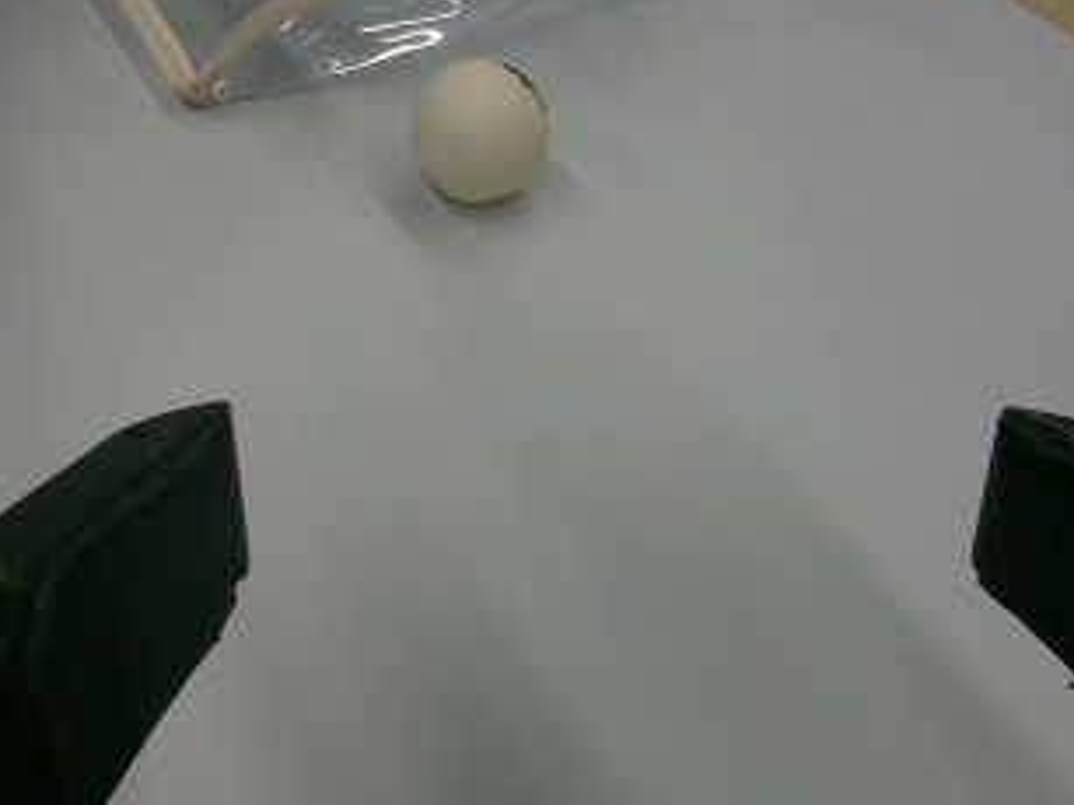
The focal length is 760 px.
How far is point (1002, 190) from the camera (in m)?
0.263
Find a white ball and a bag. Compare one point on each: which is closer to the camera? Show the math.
White ball: pixel (481, 127), depth ≈ 20.3 cm
Bag: pixel (253, 29), depth ≈ 23.0 cm
Compare the depths: 20.3 < 23.0
Closer to the camera: white ball
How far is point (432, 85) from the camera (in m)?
0.212
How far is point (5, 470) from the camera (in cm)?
17.0
